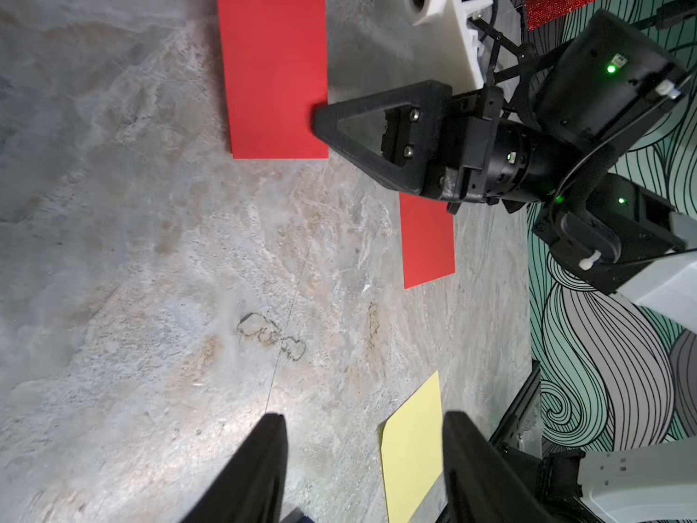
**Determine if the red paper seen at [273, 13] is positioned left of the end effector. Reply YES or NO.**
YES

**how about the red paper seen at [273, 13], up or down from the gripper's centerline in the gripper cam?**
The gripper should go up.

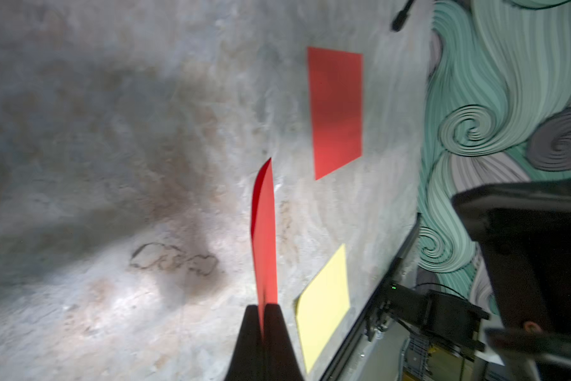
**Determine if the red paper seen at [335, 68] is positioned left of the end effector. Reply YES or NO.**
NO

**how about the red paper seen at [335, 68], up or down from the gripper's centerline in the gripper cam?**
The gripper should go up.

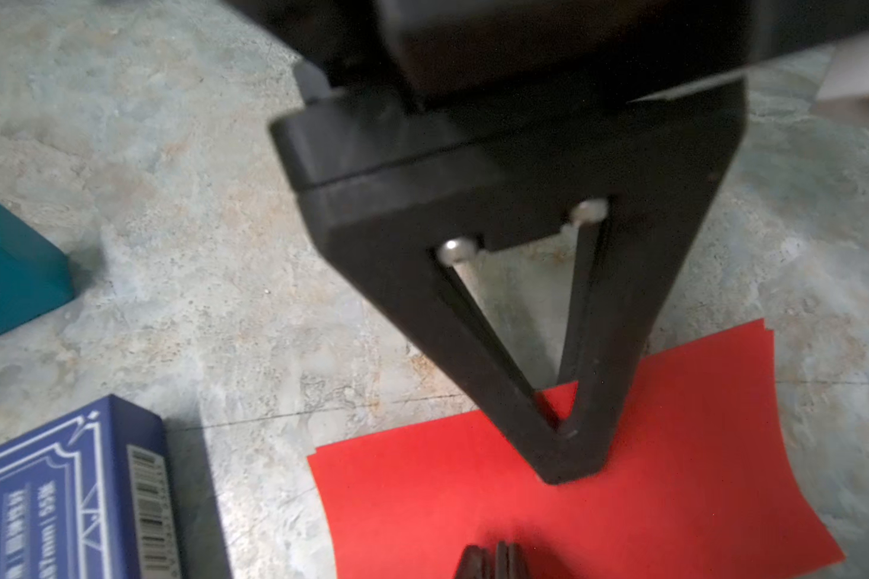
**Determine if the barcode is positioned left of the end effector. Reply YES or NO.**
YES

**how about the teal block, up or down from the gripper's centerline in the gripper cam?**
The gripper should go up.

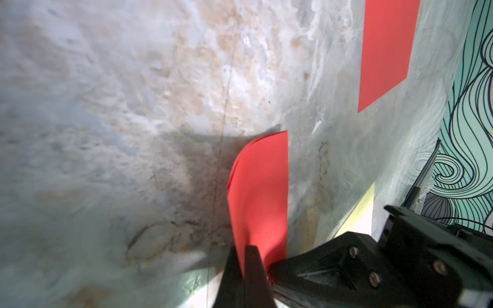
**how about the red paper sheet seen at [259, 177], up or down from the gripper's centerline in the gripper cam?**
The gripper should go up.

